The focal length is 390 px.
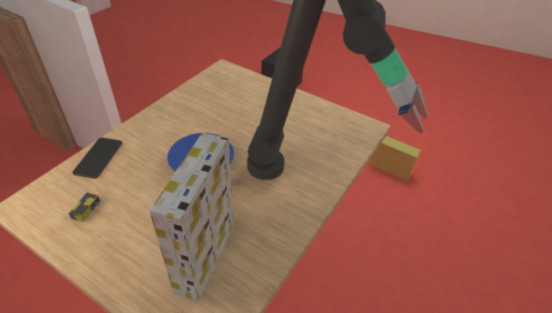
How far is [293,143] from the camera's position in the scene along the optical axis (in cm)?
120.8

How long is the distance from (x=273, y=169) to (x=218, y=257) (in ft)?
0.95

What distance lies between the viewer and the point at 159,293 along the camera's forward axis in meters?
0.84

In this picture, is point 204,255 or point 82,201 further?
point 82,201

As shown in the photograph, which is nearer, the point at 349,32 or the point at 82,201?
the point at 349,32

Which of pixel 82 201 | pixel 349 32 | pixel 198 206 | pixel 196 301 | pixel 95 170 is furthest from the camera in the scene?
pixel 95 170

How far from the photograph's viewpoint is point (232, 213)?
93.5 centimetres

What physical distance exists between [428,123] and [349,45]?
2.15 metres

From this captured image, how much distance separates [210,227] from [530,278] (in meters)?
1.80

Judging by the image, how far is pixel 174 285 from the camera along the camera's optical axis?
808 mm

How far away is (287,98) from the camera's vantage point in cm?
91.9

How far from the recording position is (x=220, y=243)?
895 mm

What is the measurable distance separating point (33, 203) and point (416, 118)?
961mm

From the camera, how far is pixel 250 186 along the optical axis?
1.07m

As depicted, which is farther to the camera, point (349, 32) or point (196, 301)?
point (196, 301)

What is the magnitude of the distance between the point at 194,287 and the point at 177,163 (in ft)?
1.38

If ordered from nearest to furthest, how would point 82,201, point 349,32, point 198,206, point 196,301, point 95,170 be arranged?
point 198,206 < point 349,32 < point 196,301 < point 82,201 < point 95,170

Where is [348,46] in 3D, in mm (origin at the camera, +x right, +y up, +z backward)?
(147, 222, -794)

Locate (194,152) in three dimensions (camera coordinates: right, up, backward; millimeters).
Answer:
(-154, 8, -745)

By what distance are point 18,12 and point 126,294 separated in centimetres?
169.0

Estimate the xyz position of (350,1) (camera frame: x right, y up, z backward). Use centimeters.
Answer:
(14.1, 29.2, -74.1)

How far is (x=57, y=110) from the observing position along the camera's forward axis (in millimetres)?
2227

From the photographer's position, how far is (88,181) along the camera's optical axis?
106.4 centimetres
